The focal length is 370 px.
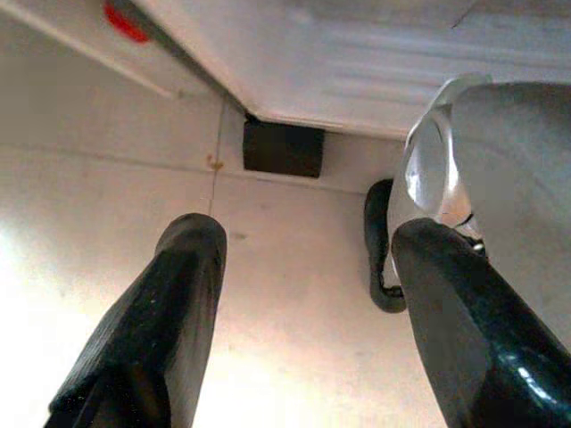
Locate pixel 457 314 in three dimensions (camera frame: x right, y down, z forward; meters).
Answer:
(0.032, 0.019, 0.068)

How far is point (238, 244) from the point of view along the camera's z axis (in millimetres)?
593

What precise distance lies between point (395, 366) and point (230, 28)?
0.516m

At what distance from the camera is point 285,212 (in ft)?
1.915

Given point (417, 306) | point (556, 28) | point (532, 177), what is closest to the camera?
point (417, 306)

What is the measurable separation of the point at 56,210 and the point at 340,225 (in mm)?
488

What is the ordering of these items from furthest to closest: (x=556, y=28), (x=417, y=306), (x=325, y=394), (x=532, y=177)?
(x=325, y=394) → (x=556, y=28) → (x=532, y=177) → (x=417, y=306)

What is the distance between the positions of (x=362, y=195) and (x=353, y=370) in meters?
0.274

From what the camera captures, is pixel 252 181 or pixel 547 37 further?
pixel 252 181

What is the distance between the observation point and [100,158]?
0.623 m

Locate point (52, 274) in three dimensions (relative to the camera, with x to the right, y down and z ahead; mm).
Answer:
(-405, 105, 616)

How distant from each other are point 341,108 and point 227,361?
42.5 centimetres

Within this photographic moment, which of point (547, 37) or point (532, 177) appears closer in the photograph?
point (532, 177)

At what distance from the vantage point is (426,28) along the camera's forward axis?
381mm

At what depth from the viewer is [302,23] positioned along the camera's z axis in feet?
1.290

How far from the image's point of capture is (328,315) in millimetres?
574

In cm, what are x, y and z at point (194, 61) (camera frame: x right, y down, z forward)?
(-6.6, -10.7, 25.5)

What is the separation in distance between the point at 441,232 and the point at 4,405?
0.830 meters

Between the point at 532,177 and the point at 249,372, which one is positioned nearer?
the point at 532,177

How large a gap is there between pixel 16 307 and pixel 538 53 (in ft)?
2.804

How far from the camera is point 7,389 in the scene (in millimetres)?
629

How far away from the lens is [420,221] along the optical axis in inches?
3.80

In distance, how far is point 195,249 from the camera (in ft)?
0.258
